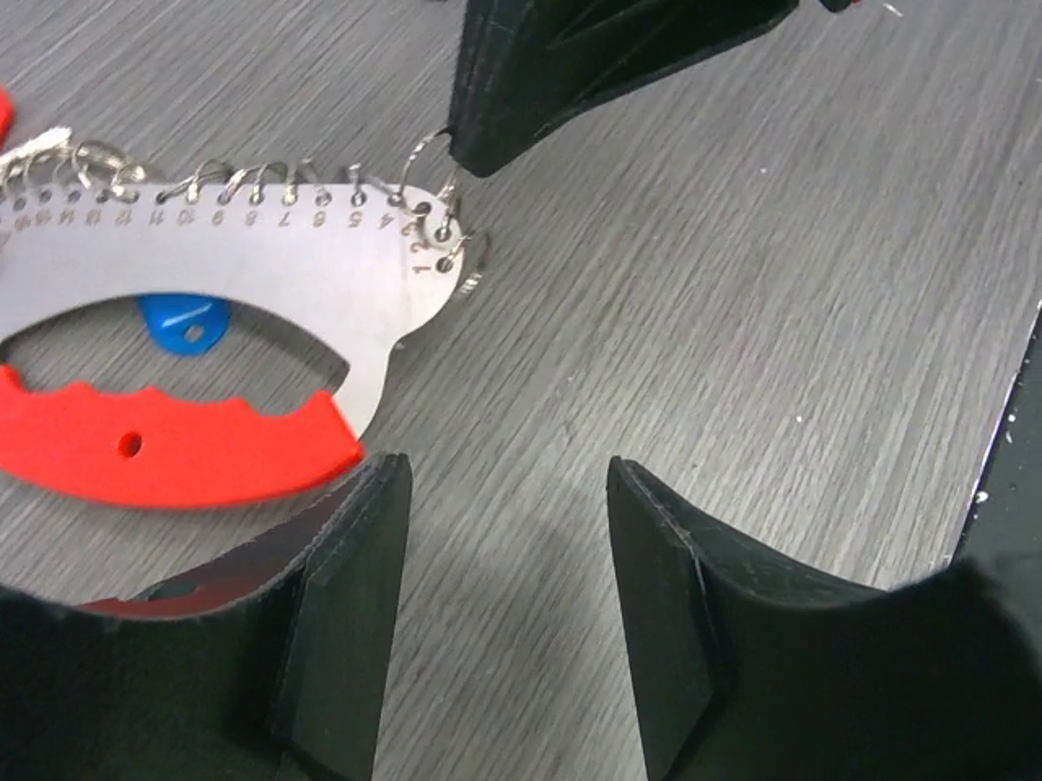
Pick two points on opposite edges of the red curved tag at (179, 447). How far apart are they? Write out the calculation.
True size ≈ 2.6 cm
Edge pixels: (174, 508), (183, 401)
Size in the image = √((183 - 174)² + (508 - 401)²) = 107 px
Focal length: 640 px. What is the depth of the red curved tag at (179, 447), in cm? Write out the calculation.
Distance = focal length × true size / size in the image = 640 × 2.6 / 107 = 15.6 cm
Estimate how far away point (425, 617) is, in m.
0.166
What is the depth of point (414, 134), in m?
0.217
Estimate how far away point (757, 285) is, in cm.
21.2
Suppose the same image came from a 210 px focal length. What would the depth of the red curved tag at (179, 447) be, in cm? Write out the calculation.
Distance = focal length × true size / size in the image = 210 × 2.6 / 107 = 5.1 cm
